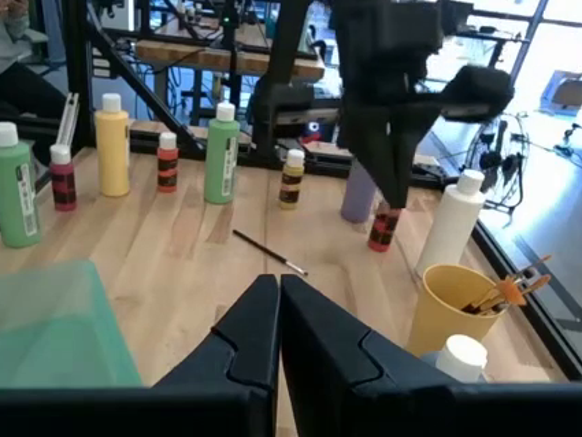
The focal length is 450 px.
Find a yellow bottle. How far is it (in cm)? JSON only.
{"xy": [112, 129], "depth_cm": 67.2}
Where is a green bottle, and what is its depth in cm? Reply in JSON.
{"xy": [8, 155], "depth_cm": 53.3}
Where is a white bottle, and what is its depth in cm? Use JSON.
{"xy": [462, 203], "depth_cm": 55.6}
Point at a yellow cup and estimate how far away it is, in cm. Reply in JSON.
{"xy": [456, 285], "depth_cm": 47.7}
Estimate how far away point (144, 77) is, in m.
1.899
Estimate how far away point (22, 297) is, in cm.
47.3
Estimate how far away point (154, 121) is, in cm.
104.4
